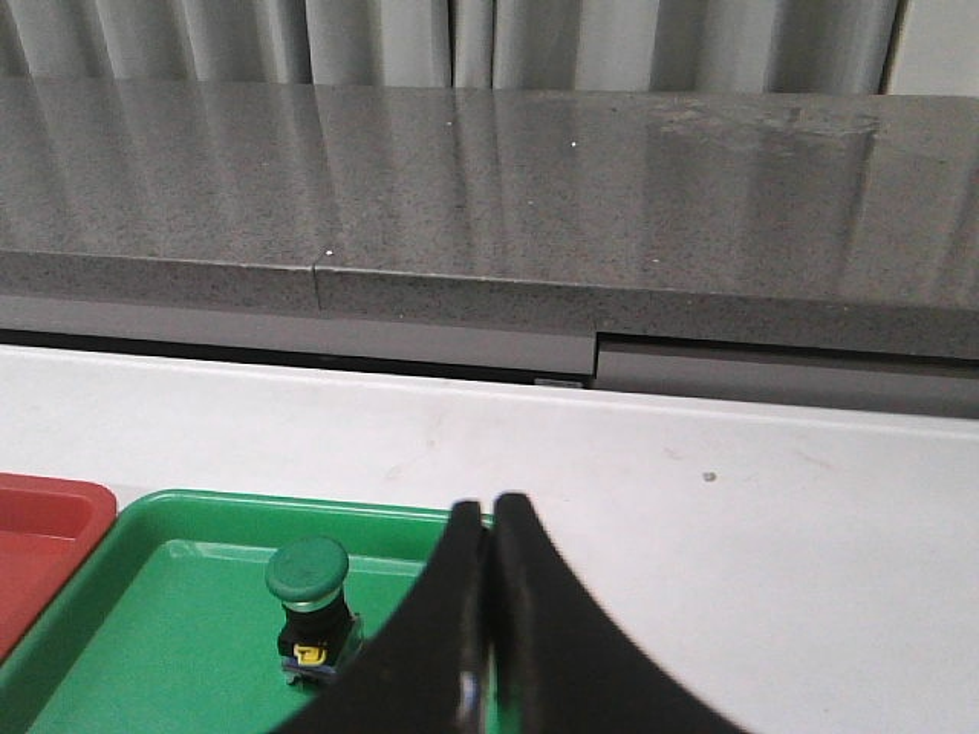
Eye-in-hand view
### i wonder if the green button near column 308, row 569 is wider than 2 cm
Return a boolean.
True

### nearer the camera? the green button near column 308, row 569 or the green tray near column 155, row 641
That would be the green button.

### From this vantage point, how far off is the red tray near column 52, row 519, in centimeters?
Approximately 48.1 cm.

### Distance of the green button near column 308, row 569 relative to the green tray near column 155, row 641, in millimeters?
Straight line: 127 mm.

